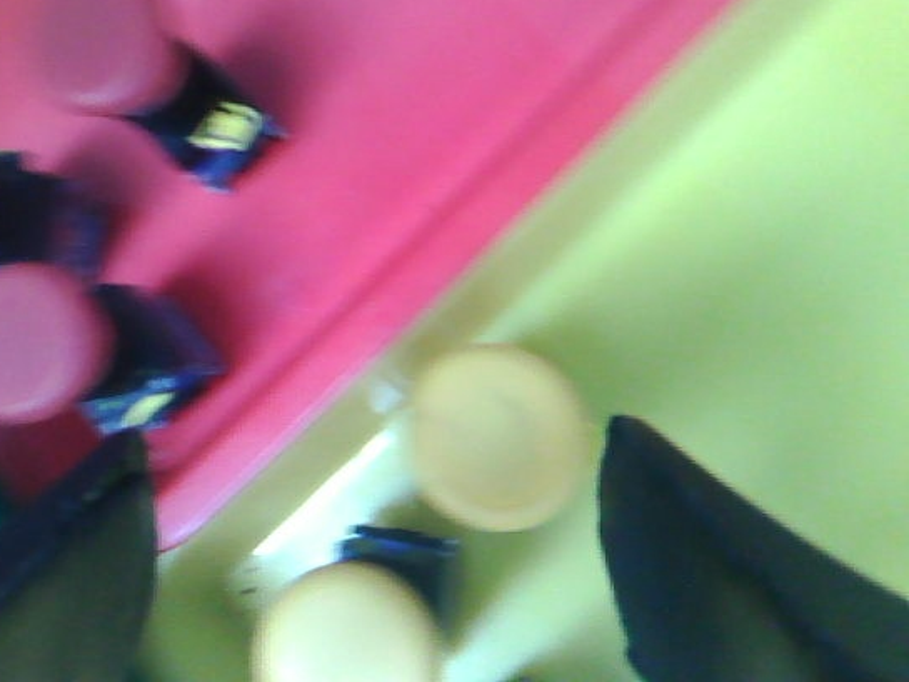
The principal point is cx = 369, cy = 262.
**Identify the yellow button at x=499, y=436 and give its position relative to the camera as x, y, z in millimetres, using the axes x forward, y right, z up.**
(170, 27, -36)

